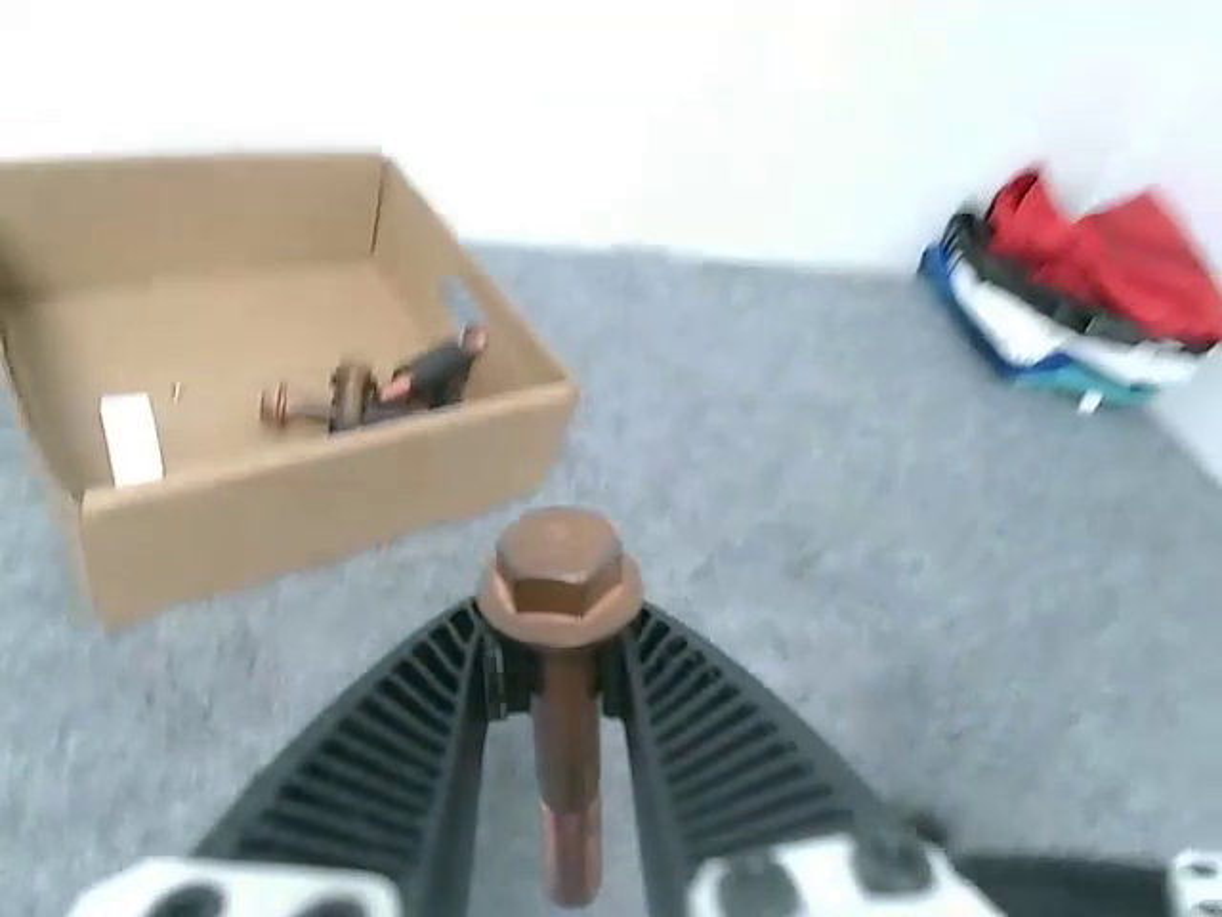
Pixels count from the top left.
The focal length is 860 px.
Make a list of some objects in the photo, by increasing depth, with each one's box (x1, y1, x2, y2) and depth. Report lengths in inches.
black plastic part: [197, 604, 489, 915], 3.6 in
black plastic part: [607, 606, 903, 915], 3.6 in
small white box: [99, 394, 164, 487], 14.1 in
black plastic part: [359, 401, 411, 426], 15.2 in
black plastic part: [391, 342, 475, 409], 15.8 in
brown cardboard box: [0, 155, 577, 625], 16.9 in
red cloth: [987, 168, 1222, 344], 26.3 in

